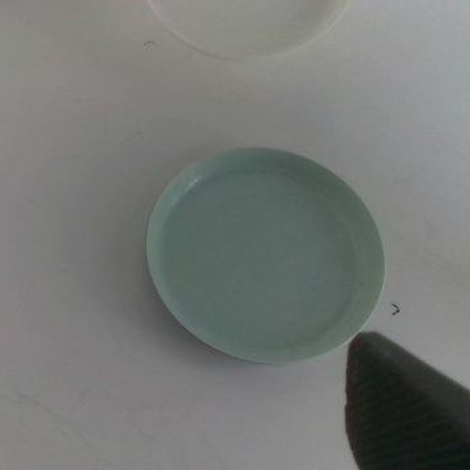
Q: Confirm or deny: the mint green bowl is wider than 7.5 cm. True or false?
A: true
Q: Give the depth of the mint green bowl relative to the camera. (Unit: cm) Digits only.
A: 48.8
